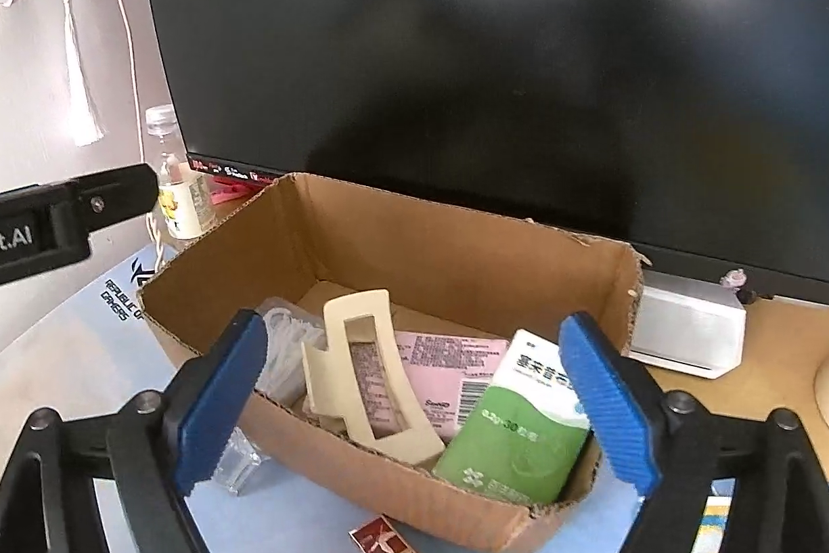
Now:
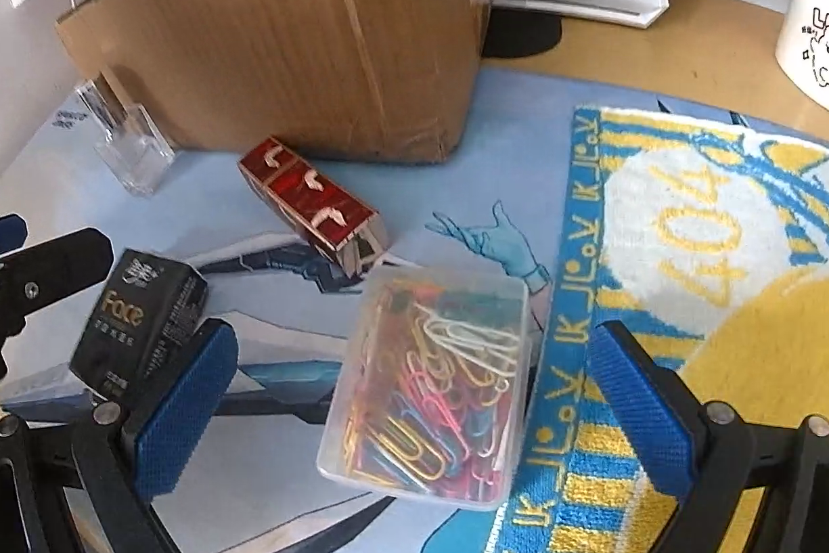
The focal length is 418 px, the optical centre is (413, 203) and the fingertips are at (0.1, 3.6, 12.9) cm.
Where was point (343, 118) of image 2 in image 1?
[459, 534]
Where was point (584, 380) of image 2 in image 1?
out of view
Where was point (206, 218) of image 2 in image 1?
[302, 551]
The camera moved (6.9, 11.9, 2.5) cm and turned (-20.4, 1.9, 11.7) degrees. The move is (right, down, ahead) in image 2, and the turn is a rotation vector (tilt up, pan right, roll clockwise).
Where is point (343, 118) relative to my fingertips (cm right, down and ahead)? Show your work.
Same point in image 1: (459, 534)
Lens distortion: too large to triangulate
Depth: about 16.3 cm
Right of the camera = (x - centre x) * depth / focal length = (343 - 413) * 16.3 / 418 = -2.7 cm
Down from the camera = (y - centre y) * depth / focal length = (118 - 203) * 16.3 / 418 = -3.3 cm
From the fingertips = (right, down, depth) - fingertips = (-2.7, -3.3, 16.3) - (0.1, 3.6, 12.9) = (-2.8, -6.9, 3.4) cm
Between the fingers? no
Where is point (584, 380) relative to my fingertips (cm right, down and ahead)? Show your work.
Same point in image 1: out of view, so can't triangulate
Depth: about 11.6 cm
Right of the camera: about 5.4 cm
Down from the camera: about 5.6 cm
From the fingertips = (right, down, depth) - fingertips = (5.4, 5.6, 11.6) - (0.1, 3.6, 12.9) = (5.3, 2.0, -1.3) cm
Between the fingers? no
